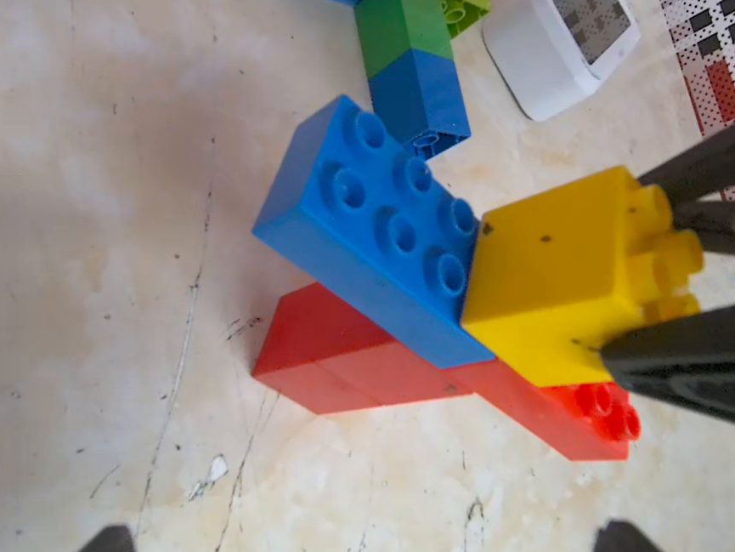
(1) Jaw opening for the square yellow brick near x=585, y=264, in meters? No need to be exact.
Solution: The square yellow brick near x=585, y=264: about 0.05 meters.
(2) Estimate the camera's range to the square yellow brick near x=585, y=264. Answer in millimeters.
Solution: Somewhere near 117 millimeters.
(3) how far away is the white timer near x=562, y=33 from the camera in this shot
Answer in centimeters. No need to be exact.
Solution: Roughly 35 centimeters.
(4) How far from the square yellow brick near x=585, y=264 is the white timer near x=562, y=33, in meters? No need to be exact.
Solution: I'd say 0.27 meters.
